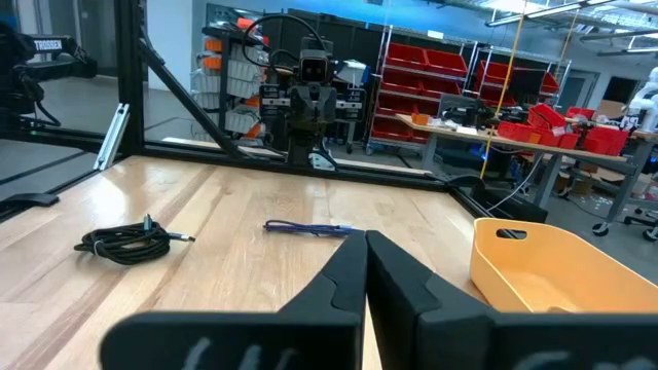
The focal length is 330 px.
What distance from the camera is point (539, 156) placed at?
3.233 meters

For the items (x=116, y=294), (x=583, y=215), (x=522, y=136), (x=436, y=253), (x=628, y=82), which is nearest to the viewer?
(x=116, y=294)

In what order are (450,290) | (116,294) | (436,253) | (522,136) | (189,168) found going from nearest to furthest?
(450,290), (116,294), (436,253), (189,168), (522,136)

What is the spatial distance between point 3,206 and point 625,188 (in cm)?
407.9

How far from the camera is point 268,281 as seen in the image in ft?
1.235

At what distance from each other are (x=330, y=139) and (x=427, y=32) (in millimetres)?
1955

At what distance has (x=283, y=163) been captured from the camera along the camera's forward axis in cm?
75.0

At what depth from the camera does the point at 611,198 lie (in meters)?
3.643

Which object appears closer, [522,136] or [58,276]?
[58,276]

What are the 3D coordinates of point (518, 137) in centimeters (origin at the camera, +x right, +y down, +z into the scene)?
(150.9, -39.7, 264.2)

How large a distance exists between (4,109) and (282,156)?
553 millimetres

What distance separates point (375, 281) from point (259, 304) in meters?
0.283

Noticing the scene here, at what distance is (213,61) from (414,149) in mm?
3126

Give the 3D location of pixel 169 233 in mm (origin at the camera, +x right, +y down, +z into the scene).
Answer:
(-194, 57, 400)

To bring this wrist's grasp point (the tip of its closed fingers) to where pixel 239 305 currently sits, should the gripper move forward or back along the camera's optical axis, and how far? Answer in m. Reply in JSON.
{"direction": "forward", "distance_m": 0.223}

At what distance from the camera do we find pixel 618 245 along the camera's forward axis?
9.338 ft

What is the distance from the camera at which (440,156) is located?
3.308m

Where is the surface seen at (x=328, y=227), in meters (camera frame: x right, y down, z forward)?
(-0.002, 0.061, 0.495)

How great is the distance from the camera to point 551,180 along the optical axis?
3.090 m

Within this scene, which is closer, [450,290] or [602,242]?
[450,290]

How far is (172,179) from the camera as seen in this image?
2.006ft

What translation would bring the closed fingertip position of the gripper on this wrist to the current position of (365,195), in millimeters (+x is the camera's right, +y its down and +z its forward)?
(63, 0, 579)

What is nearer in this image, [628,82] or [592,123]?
[592,123]

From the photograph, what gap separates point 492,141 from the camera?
2.561 m

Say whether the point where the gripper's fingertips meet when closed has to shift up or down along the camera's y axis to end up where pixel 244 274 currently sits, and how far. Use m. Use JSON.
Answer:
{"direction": "down", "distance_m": 0.082}

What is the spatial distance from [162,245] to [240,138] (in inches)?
107.34

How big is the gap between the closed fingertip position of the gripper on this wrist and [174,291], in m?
0.296
